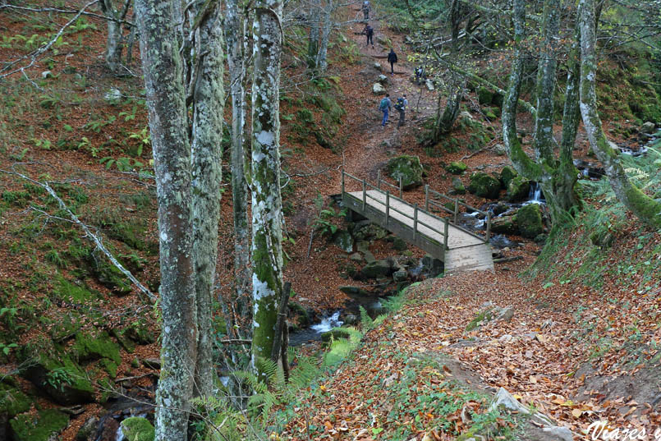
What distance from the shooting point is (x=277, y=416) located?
6819mm

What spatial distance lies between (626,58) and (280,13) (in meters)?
27.0

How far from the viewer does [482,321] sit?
9.10 metres

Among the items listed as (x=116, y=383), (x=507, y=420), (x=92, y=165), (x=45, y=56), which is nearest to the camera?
(x=507, y=420)

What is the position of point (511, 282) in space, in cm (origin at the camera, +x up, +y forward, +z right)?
(-147, 1228, 433)

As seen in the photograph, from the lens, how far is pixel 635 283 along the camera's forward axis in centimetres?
846

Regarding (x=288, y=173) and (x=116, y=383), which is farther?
(x=288, y=173)

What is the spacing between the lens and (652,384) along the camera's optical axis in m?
5.33

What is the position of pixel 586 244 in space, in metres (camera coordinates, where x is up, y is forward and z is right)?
(-0.53, 11.41, 5.73)

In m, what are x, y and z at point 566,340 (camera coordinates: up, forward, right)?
(-1.75, 7.46, 3.46)

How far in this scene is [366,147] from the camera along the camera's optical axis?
2392cm

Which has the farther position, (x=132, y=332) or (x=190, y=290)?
(x=132, y=332)

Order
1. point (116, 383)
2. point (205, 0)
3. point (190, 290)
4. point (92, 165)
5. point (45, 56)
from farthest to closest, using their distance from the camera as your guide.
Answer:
point (45, 56)
point (92, 165)
point (116, 383)
point (205, 0)
point (190, 290)

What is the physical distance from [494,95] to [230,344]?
69.6 ft

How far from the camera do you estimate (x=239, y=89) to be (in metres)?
11.0

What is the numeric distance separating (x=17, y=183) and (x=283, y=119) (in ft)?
35.2

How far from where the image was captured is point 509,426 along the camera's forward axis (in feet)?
15.3

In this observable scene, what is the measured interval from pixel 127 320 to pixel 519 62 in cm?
1206

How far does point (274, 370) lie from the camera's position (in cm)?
789

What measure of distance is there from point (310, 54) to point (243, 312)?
59.6 feet

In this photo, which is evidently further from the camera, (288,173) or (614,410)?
(288,173)

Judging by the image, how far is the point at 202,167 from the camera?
7408 mm

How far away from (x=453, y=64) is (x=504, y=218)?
18.6ft
